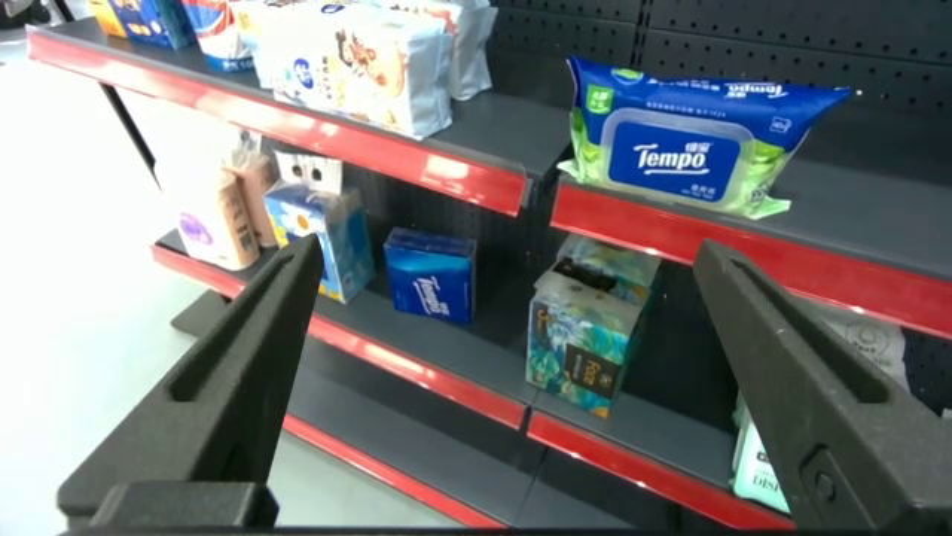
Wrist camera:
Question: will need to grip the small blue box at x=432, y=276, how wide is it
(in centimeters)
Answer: Maybe 15.8 cm.

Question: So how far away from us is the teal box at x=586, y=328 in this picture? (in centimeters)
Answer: The camera is 62.9 cm from the teal box at x=586, y=328.

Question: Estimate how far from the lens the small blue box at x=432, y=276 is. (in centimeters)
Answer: About 84.0 cm from the camera.

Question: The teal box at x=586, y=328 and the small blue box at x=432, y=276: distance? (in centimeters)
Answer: It comes to 30.9 cm.

